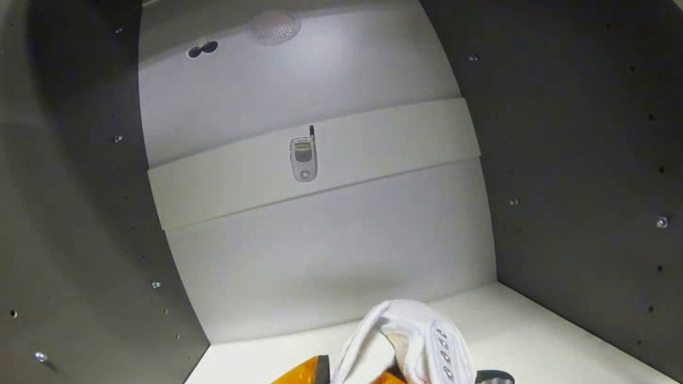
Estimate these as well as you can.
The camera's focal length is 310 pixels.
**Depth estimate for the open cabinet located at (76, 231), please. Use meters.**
0.161 m

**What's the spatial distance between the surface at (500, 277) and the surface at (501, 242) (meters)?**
0.048 m

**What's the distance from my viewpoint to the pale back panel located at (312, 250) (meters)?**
0.300 m

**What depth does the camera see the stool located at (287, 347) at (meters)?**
No stool in this image

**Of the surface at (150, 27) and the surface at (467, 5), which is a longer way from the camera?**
The surface at (150, 27)

